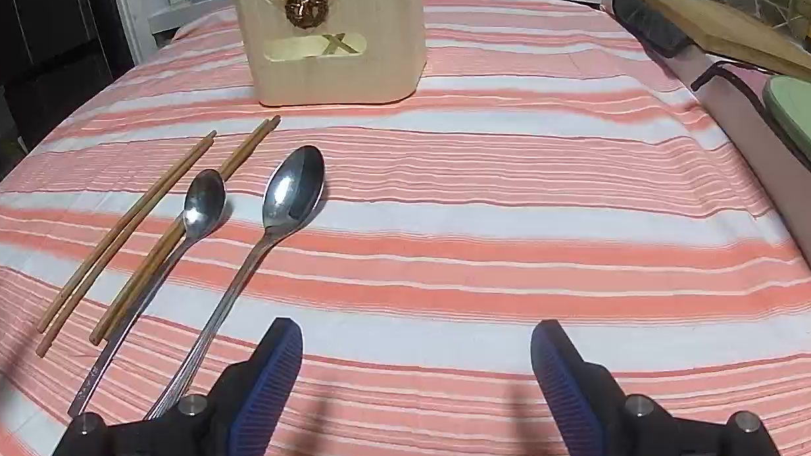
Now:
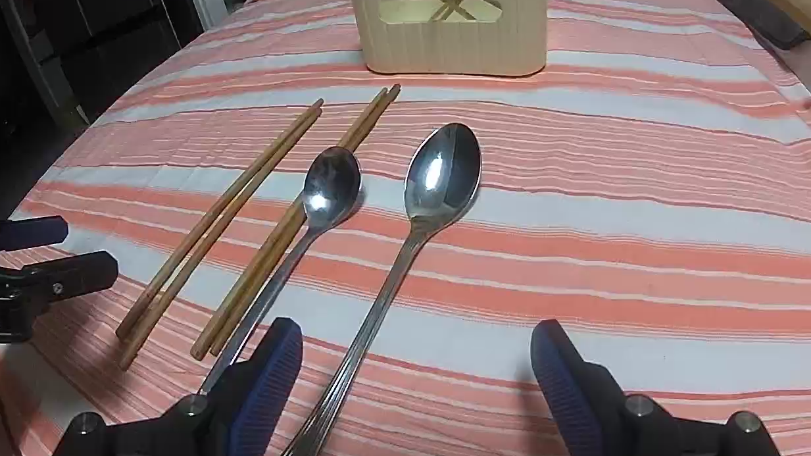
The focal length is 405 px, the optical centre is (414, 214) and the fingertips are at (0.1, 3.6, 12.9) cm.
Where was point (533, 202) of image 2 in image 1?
[371, 210]
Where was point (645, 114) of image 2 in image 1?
[499, 128]
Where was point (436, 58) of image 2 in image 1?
[313, 91]
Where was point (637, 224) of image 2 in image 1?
[466, 224]
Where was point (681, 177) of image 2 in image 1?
[522, 182]
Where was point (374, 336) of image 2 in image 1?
[222, 321]
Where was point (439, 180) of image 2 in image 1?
[287, 195]
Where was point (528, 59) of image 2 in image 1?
[394, 87]
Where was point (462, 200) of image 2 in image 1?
[304, 211]
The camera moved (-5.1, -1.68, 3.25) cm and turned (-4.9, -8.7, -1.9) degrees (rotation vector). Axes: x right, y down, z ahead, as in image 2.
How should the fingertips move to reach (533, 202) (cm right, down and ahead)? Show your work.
Same point in image 1: (371, 210)
Lens distortion: small
Corrected for the turn = (371, 210) rotated by (4.9, 8.7, 1.9) degrees = (433, 175)
Shift in x = 433 - 533 = -100 px
Pixels from centre = 433 - 414 = 19 px
Depth = (focal length × move right - pixels from centre × move ahead) / shift = (405 × (-5.1) - 19 × 3.25) / (-100) = (-2065.5 - 61.75) / (-100) = -2127.25 / (-100) = 21.3 cm
Right of the camera ≈ 6.5 cm
Down from the camera ≈ -0.6 cm
From the fingertips = (right, down, depth) - fingertips = (6.5, -0.6, 21.3) - (0.1, 3.6, 12.9) = (6.4, -4.2, 8.4) cm
Between the fingers? no
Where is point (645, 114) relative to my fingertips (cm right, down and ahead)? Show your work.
Same point in image 1: (499, 128)
Lens distortion: too large to triangulate
Depth ≈ 24.5 cm
Right of the camera ≈ 16.3 cm
Down from the camera ≈ -7.0 cm
From the fingertips = (right, down, depth) - fingertips = (16.3, -7.0, 24.5) - (0.1, 3.6, 12.9) = (16.2, -10.6, 11.6) cm
Between the fingers? no
